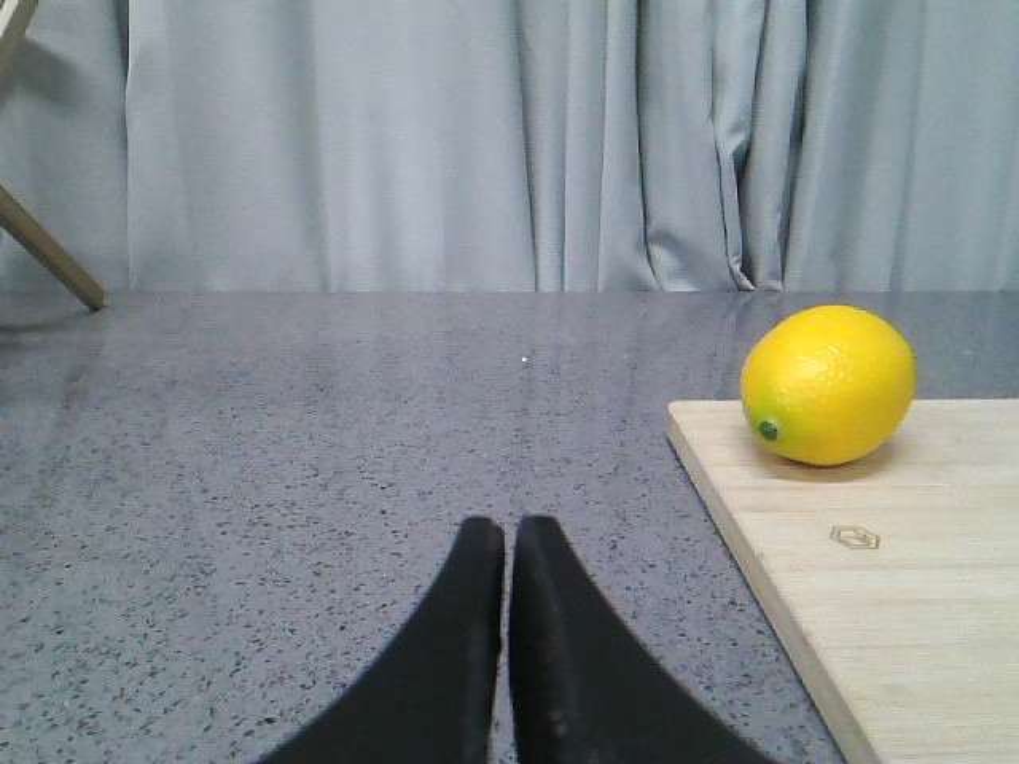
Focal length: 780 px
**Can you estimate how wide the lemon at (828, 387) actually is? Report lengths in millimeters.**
72 mm

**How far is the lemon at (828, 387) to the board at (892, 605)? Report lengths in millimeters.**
94 mm

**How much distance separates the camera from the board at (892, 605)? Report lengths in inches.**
10.1 in

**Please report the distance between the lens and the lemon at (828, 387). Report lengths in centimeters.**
32.2 cm

